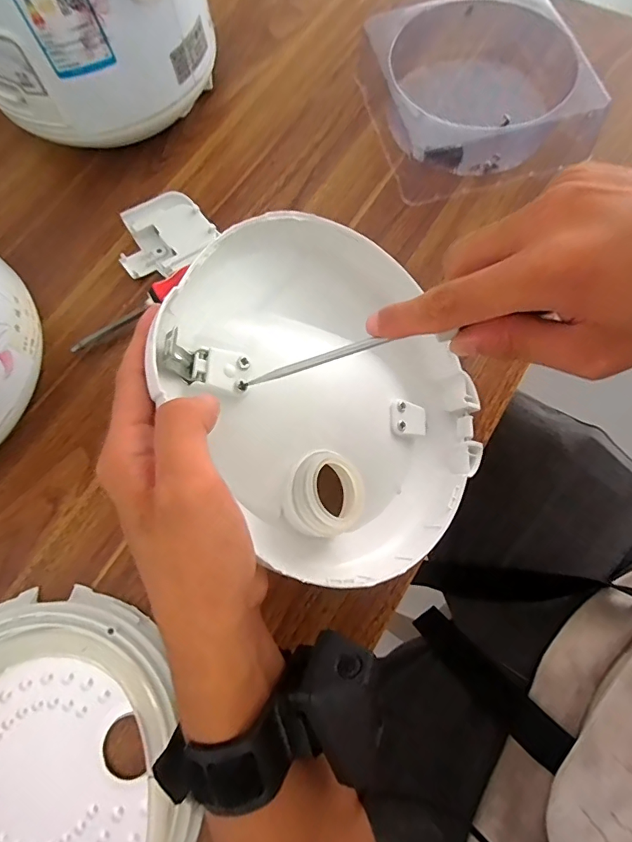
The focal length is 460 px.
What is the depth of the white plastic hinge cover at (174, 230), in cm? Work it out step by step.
Edges: (128, 231), (218, 231)
Physical size ~ 7.5 cm
Apparent size = 218 - 128 = 90 px
Depth = focal length * physical size / apparent size = 460 * 7.5 / 90 = 38.3 cm
